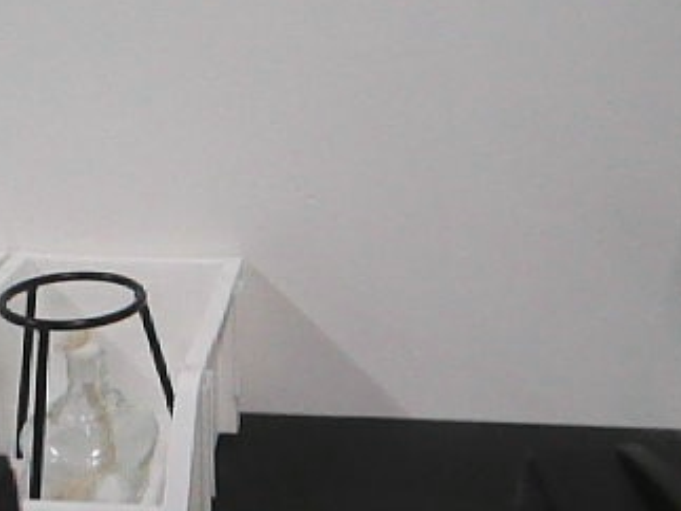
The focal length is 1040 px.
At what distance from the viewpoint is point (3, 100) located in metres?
0.657

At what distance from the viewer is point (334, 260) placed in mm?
687

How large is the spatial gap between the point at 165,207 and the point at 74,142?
2.83 inches

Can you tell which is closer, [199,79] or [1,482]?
[1,482]

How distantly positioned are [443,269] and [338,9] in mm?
180

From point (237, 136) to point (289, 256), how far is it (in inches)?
3.43

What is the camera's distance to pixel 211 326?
0.576 meters

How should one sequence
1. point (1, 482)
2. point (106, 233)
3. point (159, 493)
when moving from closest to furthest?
point (1, 482), point (159, 493), point (106, 233)

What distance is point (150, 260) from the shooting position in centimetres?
68.6

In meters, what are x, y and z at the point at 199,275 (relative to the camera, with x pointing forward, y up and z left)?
(0.679, -0.013, 0.093)

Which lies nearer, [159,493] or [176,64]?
[159,493]

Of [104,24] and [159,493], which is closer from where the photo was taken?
[159,493]

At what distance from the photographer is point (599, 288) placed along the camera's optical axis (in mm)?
690

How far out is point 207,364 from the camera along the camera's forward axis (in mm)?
537

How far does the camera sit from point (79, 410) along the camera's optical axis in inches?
22.10

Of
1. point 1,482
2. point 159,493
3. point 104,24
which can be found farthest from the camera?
point 104,24

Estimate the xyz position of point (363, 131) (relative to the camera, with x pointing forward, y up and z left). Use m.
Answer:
(0.659, 0.078, -0.014)

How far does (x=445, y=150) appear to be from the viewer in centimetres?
66.3

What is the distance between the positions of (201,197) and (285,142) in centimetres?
6.7

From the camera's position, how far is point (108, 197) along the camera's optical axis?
2.221 feet

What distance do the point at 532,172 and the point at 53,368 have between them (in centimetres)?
31.7

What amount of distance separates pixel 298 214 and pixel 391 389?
5.44 inches

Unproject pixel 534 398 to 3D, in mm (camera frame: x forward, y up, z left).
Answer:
(715, -96, -129)
